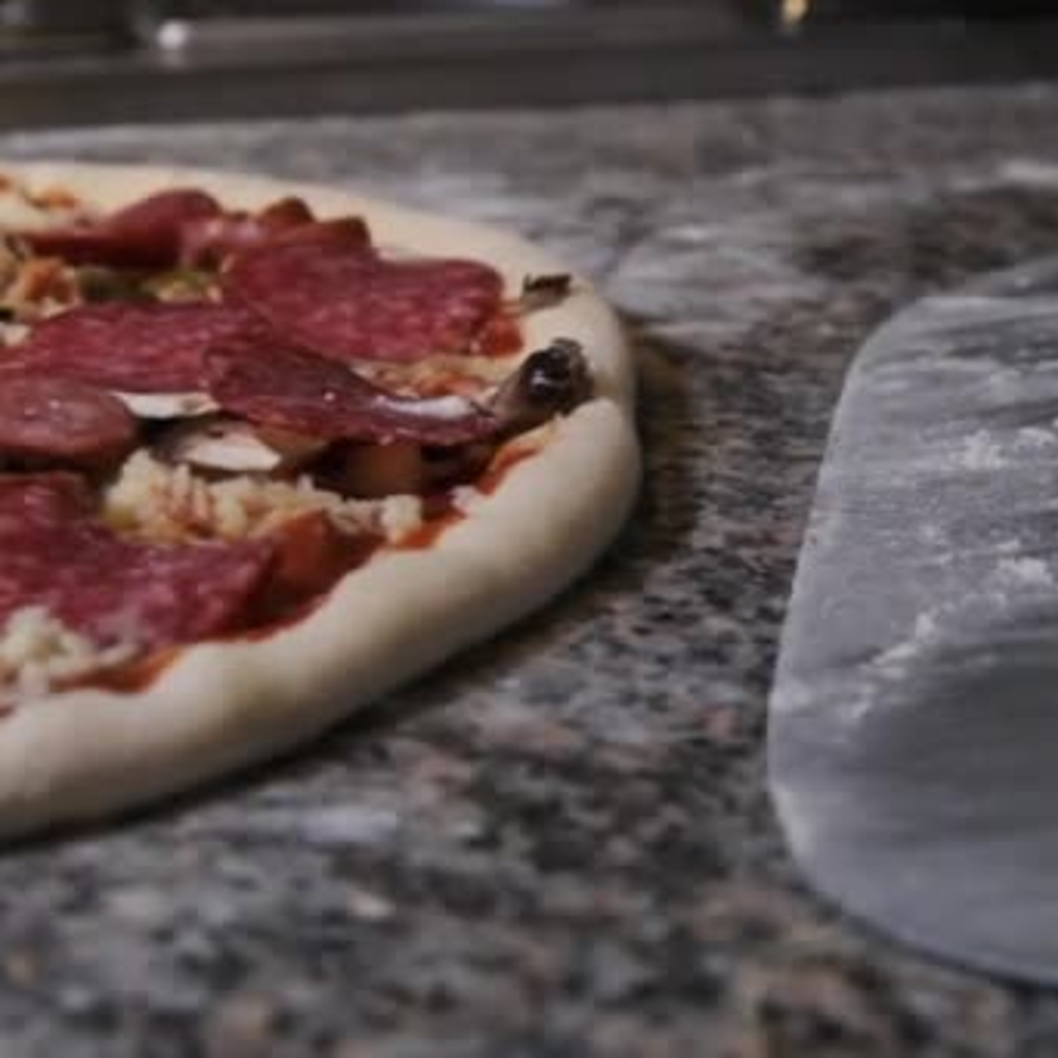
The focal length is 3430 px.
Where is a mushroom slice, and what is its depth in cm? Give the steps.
Position in the image: (236, 447)
Edge pixels: (159, 443), (323, 450)
Apparent size = √((323 − 159)² + (450 − 443)²) = 164 px
True size ≈ 3.6 cm
Depth = focal length × true size ÷ apparent size = 3430 × 3.6 ÷ 164 = 75.3 cm
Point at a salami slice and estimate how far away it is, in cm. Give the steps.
Position in the image: (338, 400)
Edge pixels: (211, 375), (493, 434)
Apparent size = √((493 − 211)² + (434 − 375)²) = 288 px
True size ≈ 6.3 cm
Depth = focal length × true size ÷ apparent size = 3430 × 6.3 ÷ 288 = 75.0 cm
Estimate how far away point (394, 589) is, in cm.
67.8
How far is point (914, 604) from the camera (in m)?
0.688
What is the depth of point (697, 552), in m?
0.750
